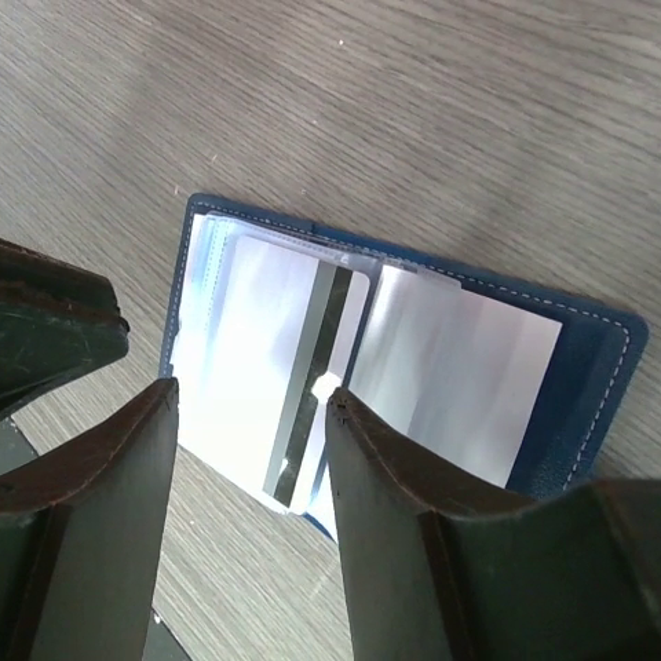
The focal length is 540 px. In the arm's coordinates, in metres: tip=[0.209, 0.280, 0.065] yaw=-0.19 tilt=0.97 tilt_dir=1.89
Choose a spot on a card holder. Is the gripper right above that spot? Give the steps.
Card holder: at (463, 373)
Spot straight below the gripper: (315, 377)
Error right in the image ≈ 0.046 m
Error up in the image ≈ 0.005 m
Image right, in the arm's axes = (cos(yaw), sin(yaw)) = (cos(-0.19), sin(-0.19)) = (0.982, -0.189)
Image up, in the arm's axes = (-sin(yaw), cos(yaw)) = (0.189, 0.982)
Move = error right × image right + error up × image up = 0.046 × (0.982, -0.189) + 0.005 × (0.189, 0.982) = (0.046, -0.004) m
New position = tip + move = (0.209, 0.280) + (0.046, -0.004) = (0.255, 0.276) m
Length of the move = √(0.046² + (-0.004)²) = 0.046 m
Lined up (within 0.02 m)? 0.046 ≥ 0.02, so no
